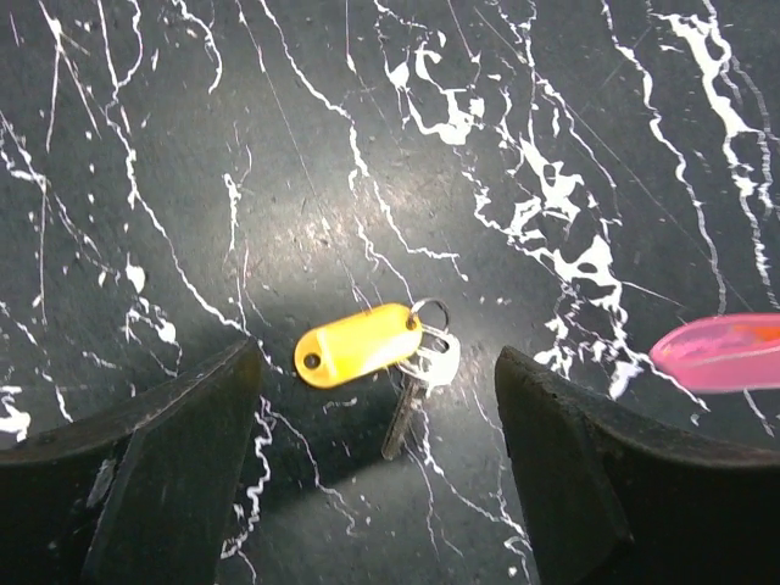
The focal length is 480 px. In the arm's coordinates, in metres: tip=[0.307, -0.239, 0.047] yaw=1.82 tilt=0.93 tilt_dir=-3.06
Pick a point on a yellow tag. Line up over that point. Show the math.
Yellow tag: at (357, 345)
Spot straight below the gripper: (361, 350)
Gap right in the image ≈ 0.000 m
Gap up in the image ≈ 0.002 m
Image right, in the arm's axes = (cos(yaw), sin(yaw)) = (cos(1.82), sin(1.82)) = (-0.247, 0.969)
Image up, in the arm's axes = (-sin(yaw), cos(yaw)) = (-0.969, -0.247)
Move = gap right × image right + gap up × image up = 0.000 × (-0.247, 0.969) + 0.002 × (-0.969, -0.247) = (-0.002, 0.000) m
New position = tip + move = (0.307, -0.239) + (-0.002, 0.000) = (0.305, -0.239) m
Distance to move = √((-0.002)² + 0.000²) = 0.002 m
Lined up already (within 0.02 m)? 0.002 < 0.02, so yes
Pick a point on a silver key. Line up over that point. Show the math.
Silver key: at (411, 396)
Spot straight below the gripper: (361, 350)
Gap right in the image ≈ 0.021 m
Gap up in the image ≈ -0.019 m
Image right, in the arm's axes = (cos(yaw), sin(yaw)) = (cos(1.82), sin(1.82)) = (-0.247, 0.969)
Image up, in the arm's axes = (-sin(yaw), cos(yaw)) = (-0.969, -0.247)
Move = gap right × image right + gap up × image up = 0.021 × (-0.247, 0.969) + (-0.019) × (-0.969, -0.247) = (0.013, 0.025) m
New position = tip + move = (0.307, -0.239) + (0.013, 0.025) = (0.320, -0.214) m
Distance to move = √(0.013² + 0.025²) = 0.028 m
Lined up already (within 0.02 m)? 0.028 ≥ 0.02, so no
